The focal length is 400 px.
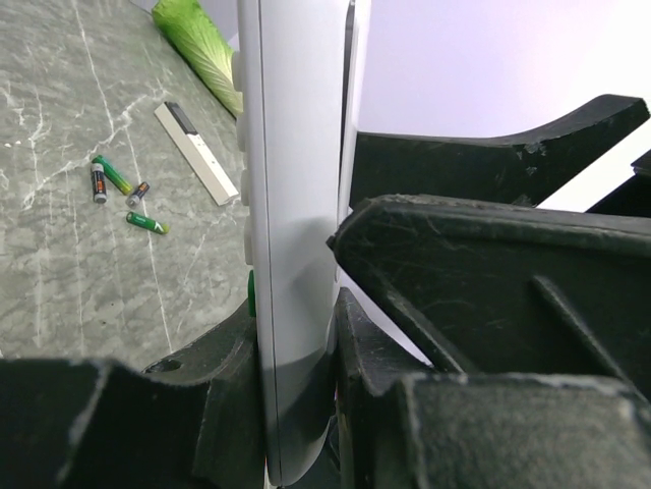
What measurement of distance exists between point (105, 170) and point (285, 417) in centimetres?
37.3

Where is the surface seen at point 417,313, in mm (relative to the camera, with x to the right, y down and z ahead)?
(16, 12, 70)

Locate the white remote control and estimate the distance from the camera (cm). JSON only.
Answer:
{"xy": [296, 183], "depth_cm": 7.3}

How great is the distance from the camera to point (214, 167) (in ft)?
1.77

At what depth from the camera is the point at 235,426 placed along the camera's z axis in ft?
0.22

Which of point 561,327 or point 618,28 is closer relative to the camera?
point 561,327

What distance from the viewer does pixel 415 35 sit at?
75.0 centimetres

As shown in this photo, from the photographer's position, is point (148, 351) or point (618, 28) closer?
point (148, 351)

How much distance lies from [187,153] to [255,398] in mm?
501

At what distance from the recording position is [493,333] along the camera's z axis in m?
0.07

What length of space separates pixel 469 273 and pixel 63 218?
0.35 meters

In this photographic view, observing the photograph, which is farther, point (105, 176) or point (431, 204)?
point (105, 176)

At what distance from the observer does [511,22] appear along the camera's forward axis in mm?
698

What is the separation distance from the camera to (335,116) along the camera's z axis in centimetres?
7.1

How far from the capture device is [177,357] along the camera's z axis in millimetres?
81

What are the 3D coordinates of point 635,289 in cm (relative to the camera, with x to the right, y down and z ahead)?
(5.6, 0.8, 7.1)

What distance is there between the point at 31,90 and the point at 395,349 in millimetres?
434

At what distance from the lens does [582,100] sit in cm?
67.4
